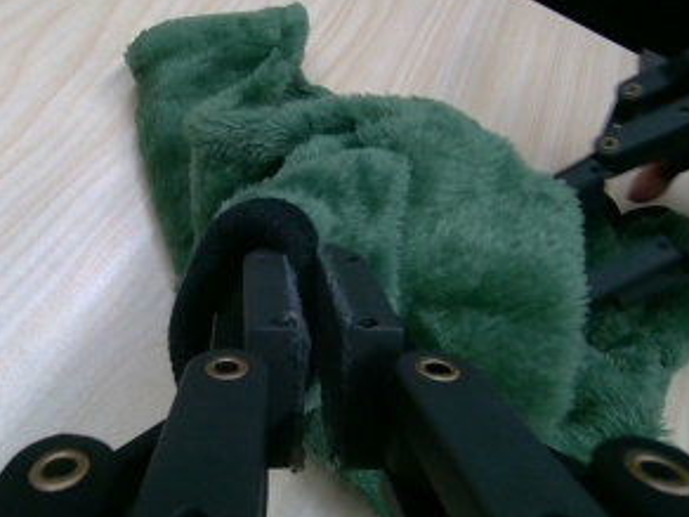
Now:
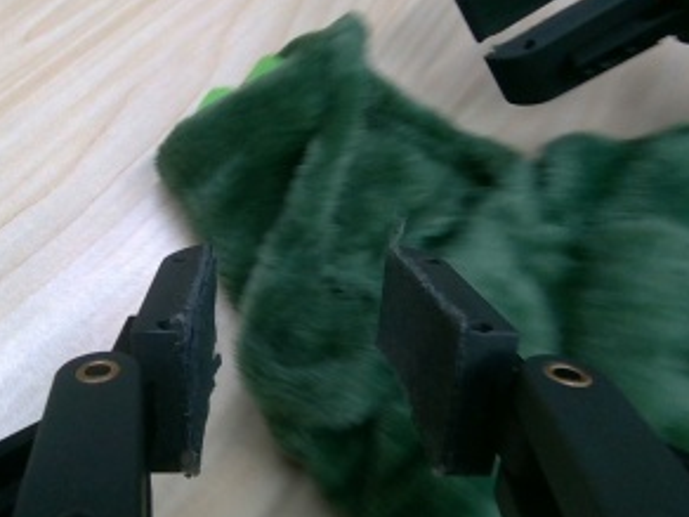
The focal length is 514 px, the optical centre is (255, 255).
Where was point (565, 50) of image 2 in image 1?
moved
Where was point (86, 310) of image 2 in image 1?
out of view
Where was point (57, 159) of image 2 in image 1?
out of view
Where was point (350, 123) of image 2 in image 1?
moved
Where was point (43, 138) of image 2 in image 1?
out of view
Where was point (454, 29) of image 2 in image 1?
hidden
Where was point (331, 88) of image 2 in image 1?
moved
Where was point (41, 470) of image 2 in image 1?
on the gripper
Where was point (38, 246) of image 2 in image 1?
out of view
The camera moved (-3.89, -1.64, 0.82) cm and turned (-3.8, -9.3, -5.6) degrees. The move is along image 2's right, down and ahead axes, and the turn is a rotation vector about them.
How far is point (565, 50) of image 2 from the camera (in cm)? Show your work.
Same point in image 1: it moved, so can't triangulate
Depth by eye ≈ 14.0 cm
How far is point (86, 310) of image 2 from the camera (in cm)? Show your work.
Same point in image 1: out of view, so can't triangulate
Depth by eye ≈ 15.8 cm
